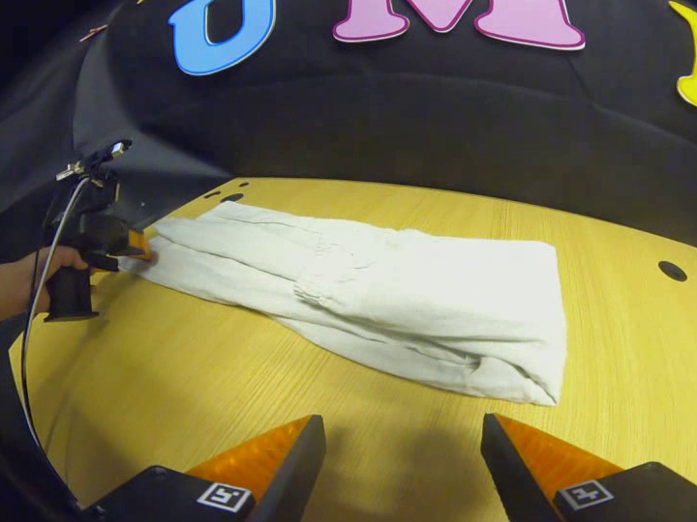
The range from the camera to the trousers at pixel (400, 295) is 26.7cm.
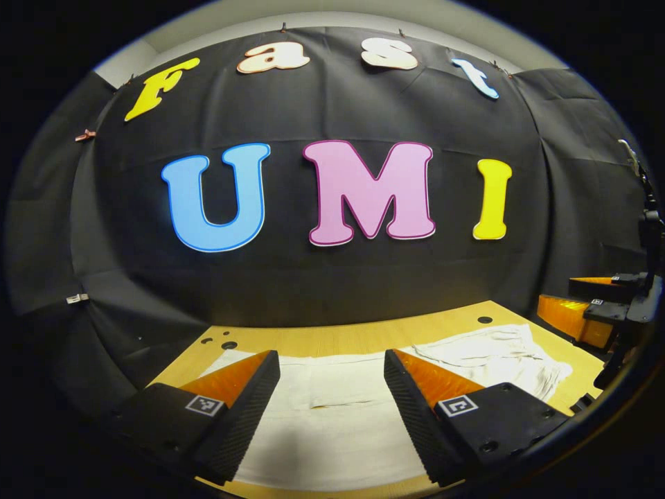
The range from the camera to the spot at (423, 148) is 49.9cm.
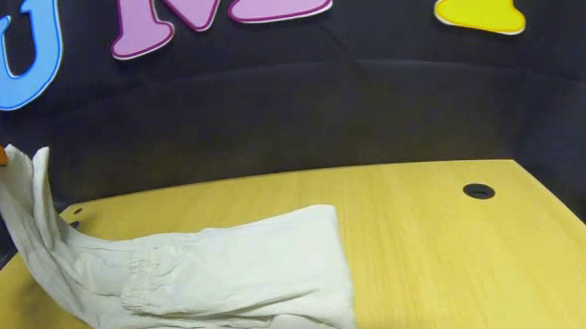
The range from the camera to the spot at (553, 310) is 22.0cm.
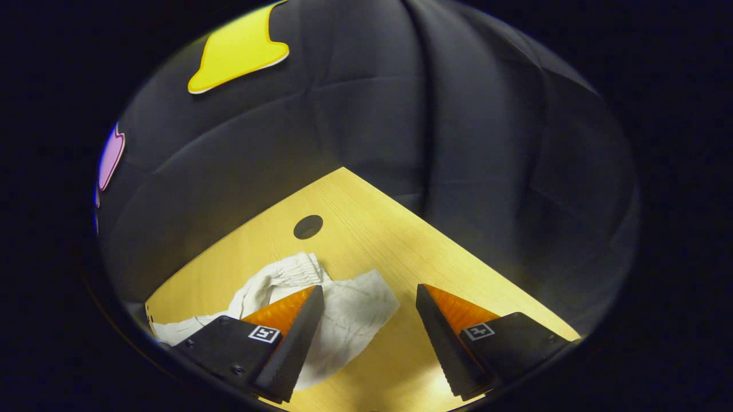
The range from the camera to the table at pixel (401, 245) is 23.6cm.
